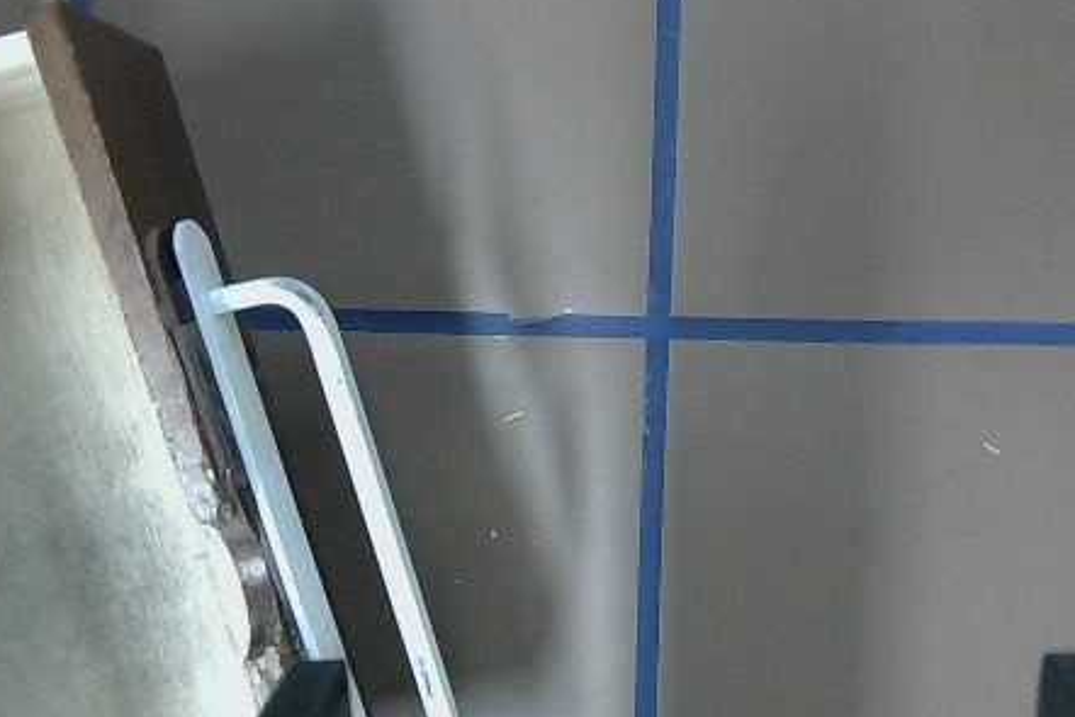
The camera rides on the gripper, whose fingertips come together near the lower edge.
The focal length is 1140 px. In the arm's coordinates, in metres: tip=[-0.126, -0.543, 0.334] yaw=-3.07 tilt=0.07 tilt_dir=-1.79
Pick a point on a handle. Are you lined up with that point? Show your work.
Handle: pixel (215, 302)
Going straight down, the gripper lands at: (641, 389)
Gap right in the picture ≈ -0.123 m
Gap up in the picture ≈ 0.047 m
Picture right, in the arm's axes = (cos(yaw), sin(yaw)) = (cos(-3.07), sin(-3.07)) = (-0.997, -0.072)
Picture up, in the arm's axes = (-sin(yaw), cos(yaw)) = (0.072, -0.997)
Move = gap right · picture right + gap up · picture up = -0.123 · (-0.997, -0.072) + 0.047 · (0.072, -0.997) = (0.126, -0.038) m
New position = tip + move = (-0.126, -0.543) + (0.126, -0.038) = (0.000, -0.581) m
Length of the move = √(0.126² + (-0.038)²) = 0.132 m
Lined up (within 0.02 m)? 0.132 ≥ 0.02, so no
